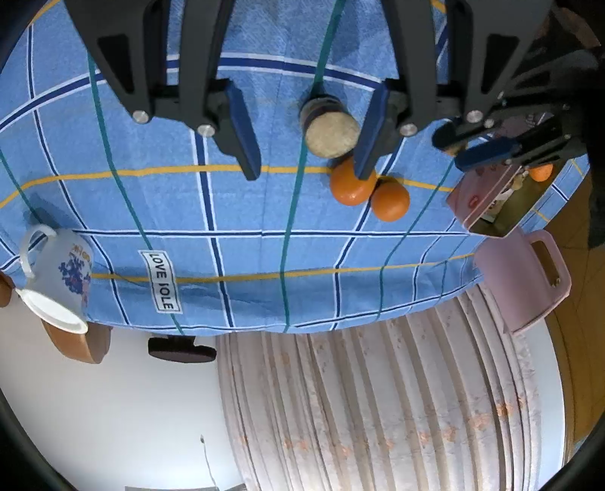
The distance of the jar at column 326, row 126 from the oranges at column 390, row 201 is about 10.1 cm.
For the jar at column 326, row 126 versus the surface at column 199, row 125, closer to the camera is the surface at column 199, row 125.
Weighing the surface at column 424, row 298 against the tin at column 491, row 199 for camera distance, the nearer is the tin at column 491, row 199.
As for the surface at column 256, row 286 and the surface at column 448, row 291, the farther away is the surface at column 448, row 291.
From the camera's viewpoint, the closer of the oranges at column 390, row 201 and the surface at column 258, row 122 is the surface at column 258, row 122.
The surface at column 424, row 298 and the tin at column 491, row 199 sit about 25.4 cm from each other.
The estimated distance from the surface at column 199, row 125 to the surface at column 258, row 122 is 7.8 cm.
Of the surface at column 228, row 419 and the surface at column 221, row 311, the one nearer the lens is the surface at column 221, row 311.
